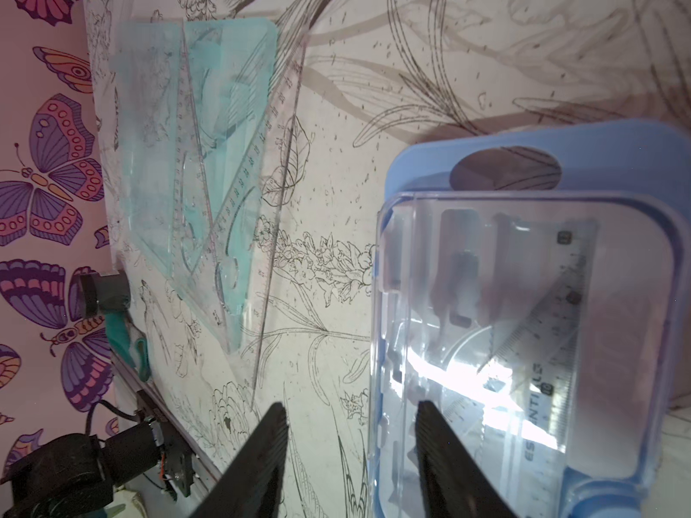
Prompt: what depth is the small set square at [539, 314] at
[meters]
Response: Around 0.105 m.

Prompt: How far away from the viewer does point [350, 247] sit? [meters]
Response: 0.179 m.

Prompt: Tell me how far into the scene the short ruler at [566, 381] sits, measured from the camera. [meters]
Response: Around 0.102 m.

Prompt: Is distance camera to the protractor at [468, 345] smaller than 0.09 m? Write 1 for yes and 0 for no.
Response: 0

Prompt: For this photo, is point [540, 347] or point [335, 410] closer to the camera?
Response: Point [540, 347] is closer.

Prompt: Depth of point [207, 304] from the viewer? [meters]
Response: 0.316 m.

